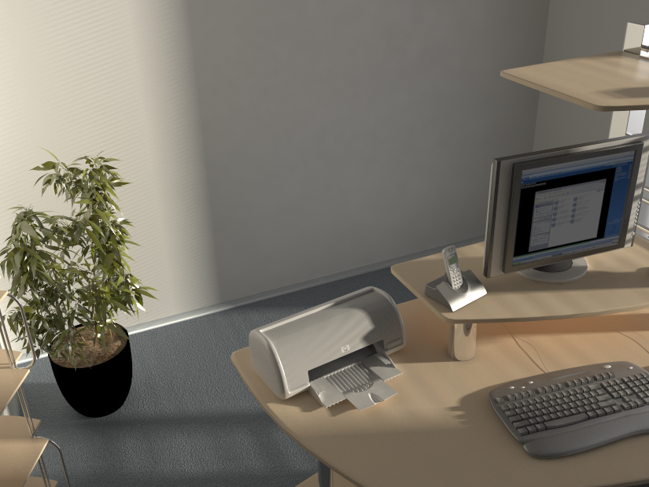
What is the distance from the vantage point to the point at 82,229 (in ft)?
8.06

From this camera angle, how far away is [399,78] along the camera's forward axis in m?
3.52

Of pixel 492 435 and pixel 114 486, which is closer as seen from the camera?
pixel 492 435

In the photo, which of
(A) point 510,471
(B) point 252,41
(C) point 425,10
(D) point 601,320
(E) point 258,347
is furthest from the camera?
(C) point 425,10

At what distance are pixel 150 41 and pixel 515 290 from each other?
6.04 ft

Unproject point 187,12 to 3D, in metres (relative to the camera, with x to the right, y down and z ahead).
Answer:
(-0.59, -0.99, 2.94)

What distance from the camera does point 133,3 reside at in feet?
9.29

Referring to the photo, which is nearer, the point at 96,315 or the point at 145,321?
the point at 96,315

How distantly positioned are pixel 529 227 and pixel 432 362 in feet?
1.59

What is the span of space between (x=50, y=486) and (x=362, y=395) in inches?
39.1

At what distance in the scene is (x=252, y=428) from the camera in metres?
2.89

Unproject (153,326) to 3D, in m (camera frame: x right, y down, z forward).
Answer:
(-0.86, 0.42, 3.51)

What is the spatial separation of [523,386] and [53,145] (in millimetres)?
2142

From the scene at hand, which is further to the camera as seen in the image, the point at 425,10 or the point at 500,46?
the point at 500,46

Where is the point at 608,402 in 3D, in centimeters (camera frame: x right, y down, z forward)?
(74, 42, 188)

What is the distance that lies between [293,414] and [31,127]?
1781 mm

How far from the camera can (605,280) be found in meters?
2.15

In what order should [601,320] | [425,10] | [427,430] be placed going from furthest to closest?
[425,10], [601,320], [427,430]

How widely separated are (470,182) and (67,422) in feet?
8.09

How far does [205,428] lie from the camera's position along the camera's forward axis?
9.48 ft

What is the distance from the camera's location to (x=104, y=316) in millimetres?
2711

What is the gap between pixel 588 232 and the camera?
7.00 ft

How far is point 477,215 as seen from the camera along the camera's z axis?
4143mm
